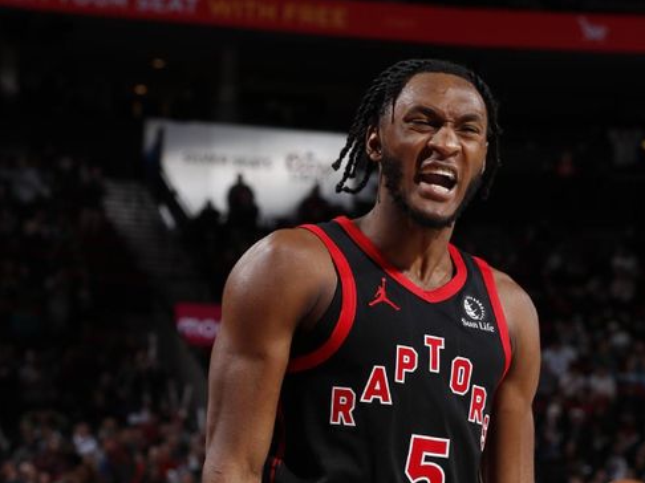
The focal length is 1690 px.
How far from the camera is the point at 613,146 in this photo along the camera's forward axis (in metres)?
28.6

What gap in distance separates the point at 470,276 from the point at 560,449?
1570 centimetres

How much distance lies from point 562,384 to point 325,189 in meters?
7.83

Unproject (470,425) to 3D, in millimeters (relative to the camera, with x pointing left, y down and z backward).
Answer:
(-309, 385, -3531)

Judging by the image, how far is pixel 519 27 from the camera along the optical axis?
2623cm

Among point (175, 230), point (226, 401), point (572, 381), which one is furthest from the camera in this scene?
point (175, 230)

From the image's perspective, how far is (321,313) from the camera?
3.46 meters

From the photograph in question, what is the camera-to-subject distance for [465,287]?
366 centimetres

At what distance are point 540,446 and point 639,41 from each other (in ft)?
29.8

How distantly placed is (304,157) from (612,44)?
17.5ft

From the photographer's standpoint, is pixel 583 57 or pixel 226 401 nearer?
pixel 226 401

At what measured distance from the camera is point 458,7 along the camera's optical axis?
26.7 m

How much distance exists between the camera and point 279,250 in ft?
11.3

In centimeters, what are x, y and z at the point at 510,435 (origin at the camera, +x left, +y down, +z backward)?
(-41, 43, -372)

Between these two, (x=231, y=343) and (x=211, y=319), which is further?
(x=211, y=319)

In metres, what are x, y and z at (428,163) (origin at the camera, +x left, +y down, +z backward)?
(-0.22, -0.16, -3.49)

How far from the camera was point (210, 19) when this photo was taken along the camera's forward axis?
26039 mm

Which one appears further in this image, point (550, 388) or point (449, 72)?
point (550, 388)

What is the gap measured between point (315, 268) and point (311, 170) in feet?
79.5

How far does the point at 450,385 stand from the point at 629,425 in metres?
16.3

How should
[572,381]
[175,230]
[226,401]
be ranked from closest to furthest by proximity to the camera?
1. [226,401]
2. [572,381]
3. [175,230]

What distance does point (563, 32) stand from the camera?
26.1 metres

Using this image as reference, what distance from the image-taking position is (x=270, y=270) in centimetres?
342
